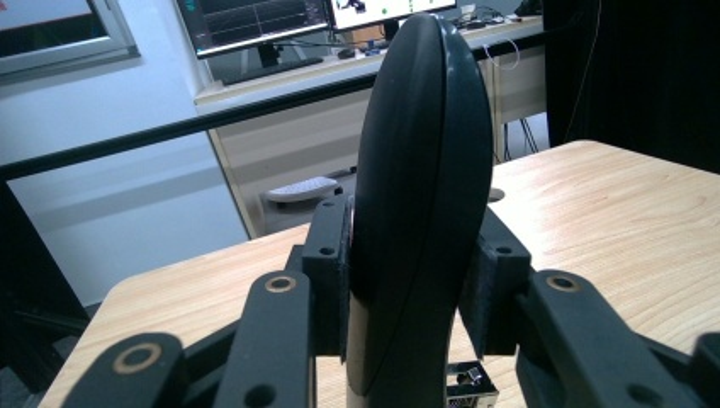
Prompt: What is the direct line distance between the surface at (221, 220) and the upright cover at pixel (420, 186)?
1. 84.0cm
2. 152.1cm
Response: 2

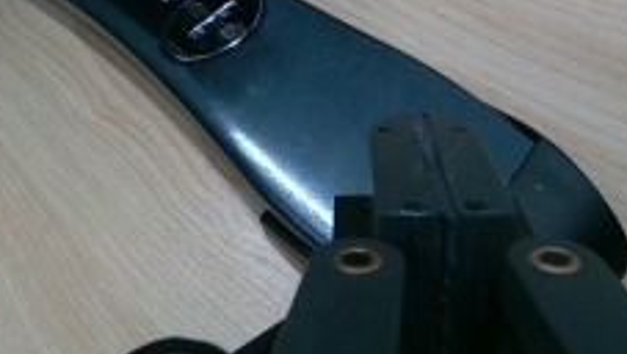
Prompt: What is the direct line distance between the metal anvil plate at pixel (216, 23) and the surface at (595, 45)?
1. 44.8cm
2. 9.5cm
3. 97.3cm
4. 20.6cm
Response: 2

